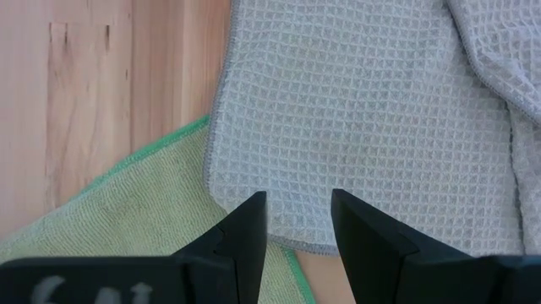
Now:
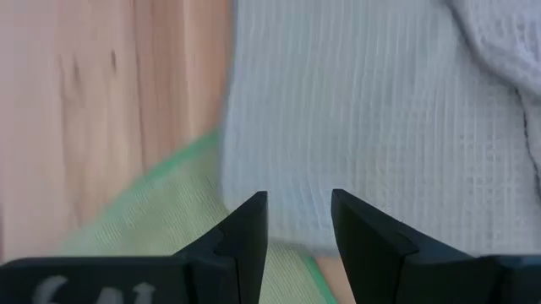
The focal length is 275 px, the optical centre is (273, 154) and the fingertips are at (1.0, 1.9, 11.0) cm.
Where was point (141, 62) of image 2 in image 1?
[136, 39]
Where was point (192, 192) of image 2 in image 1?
[177, 175]
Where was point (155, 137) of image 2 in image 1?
[144, 117]
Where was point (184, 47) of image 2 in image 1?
[182, 29]
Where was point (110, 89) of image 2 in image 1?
[101, 64]
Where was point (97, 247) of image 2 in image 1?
[73, 229]
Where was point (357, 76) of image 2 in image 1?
[354, 75]
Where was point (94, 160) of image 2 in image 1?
[78, 136]
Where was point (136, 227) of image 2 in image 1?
[116, 210]
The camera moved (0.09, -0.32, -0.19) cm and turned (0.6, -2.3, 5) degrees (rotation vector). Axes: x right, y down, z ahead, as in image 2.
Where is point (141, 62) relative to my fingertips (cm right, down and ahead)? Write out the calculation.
Match in image 1: (136, 39)
Lens distortion: small
Corrected for the turn = (136, 39) rotated by (-0.6, 2.3, -5) degrees = (141, 56)
Shift in y = 56 − 62 = -6 px, too small to triangulate
Depth ≈ 18.5 cm
Right of the camera = (x − centre x) × depth / focal length = (141 − 273) × 18.5 / 275 = -8.9 cm
Down from the camera = (y − centre y) × depth / focal length = (62 − 154) × 18.5 / 275 = -6.2 cm
Offset = (right, down, depth) − fingertips = (-8.9, -6.2, 18.5) − (1.0, 1.9, 11.0) = (-9.9, -8.1, 7.5) cm
Between the fingers? no
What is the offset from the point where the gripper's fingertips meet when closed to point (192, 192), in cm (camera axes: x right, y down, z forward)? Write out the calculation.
Match in image 1: (177, 175)
Lens distortion: small
Corrected for the turn = (177, 175) rotated by (-0.6, 2.3, -5) degrees = (191, 185)
Shift in y = 185 − 192 = -7 px, too small to triangulate
Depth ≈ 18.1 cm
Right of the camera = (x − centre x) × depth / focal length = (192 − 273) × 18.1 / 275 = -5.3 cm
Down from the camera = (y − centre y) × depth / focal length = (192 − 154) × 18.1 / 275 = 2.5 cm
Offset = (right, down, depth) − fingertips = (-5.3, 2.5, 18.1) − (1.0, 1.9, 11.0) = (-6.3, 0.6, 7.1) cm
Between the fingers? no
